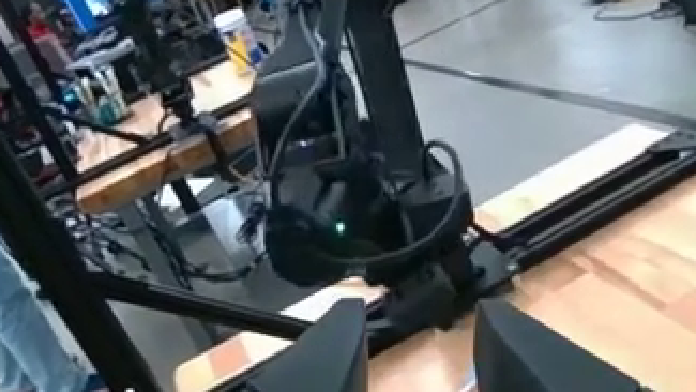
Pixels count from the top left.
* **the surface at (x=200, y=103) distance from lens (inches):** 89
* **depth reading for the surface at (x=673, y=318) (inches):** 26
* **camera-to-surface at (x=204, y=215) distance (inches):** 134
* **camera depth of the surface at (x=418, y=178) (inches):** 28
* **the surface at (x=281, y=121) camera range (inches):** 22
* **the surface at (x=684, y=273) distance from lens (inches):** 27
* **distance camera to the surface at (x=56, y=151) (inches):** 77
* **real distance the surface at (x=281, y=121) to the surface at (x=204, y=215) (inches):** 115
